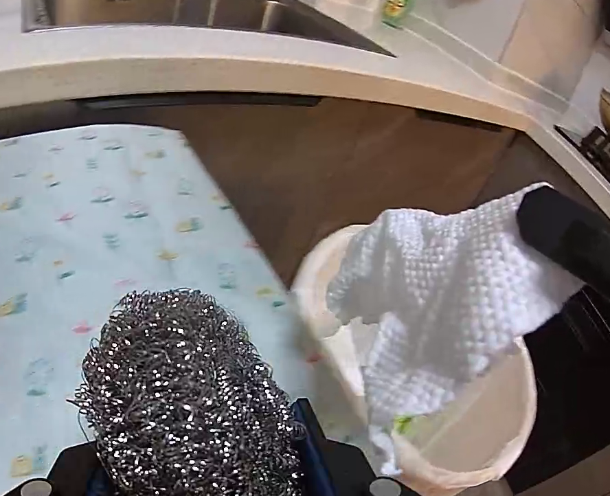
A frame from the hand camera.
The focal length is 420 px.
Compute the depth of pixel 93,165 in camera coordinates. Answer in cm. About 31.6 cm
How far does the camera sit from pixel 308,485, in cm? About 8.8 cm
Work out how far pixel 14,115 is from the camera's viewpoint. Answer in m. About 0.317 m
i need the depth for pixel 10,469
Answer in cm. About 14.1 cm
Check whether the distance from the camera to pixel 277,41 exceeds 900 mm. No
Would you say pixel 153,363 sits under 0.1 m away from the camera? Yes
